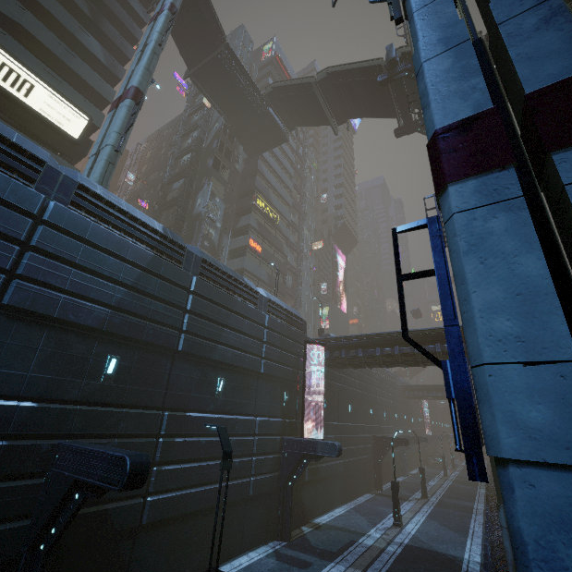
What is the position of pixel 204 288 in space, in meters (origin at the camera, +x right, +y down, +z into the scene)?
(-3.98, 0.13, 14.48)

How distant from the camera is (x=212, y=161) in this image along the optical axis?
3395 centimetres

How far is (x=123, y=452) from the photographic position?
7231 mm

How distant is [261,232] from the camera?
3761 cm

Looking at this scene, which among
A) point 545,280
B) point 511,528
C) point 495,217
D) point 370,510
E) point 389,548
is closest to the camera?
point 511,528

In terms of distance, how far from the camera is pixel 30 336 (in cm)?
862

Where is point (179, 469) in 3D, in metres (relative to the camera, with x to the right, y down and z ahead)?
(-4.21, 7.28, 11.69)

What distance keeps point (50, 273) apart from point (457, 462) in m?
76.3

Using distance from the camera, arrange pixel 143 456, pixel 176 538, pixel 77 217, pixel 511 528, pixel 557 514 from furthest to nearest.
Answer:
pixel 176 538
pixel 77 217
pixel 143 456
pixel 511 528
pixel 557 514

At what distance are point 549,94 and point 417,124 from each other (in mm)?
26872

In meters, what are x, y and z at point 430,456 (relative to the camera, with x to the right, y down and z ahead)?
(26.14, 30.99, 53.36)

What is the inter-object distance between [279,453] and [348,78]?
30704 mm

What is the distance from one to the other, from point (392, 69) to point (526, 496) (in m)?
28.3

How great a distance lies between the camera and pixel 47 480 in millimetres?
8003

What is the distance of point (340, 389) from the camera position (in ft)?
87.0

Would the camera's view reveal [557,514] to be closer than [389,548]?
Yes

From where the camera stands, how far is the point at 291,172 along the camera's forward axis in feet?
158

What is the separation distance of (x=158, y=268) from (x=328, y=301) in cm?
4724

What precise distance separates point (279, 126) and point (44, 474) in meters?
37.4

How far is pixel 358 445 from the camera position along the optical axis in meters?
28.2

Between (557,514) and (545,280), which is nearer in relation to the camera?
(557,514)

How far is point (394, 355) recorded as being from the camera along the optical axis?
21.3m
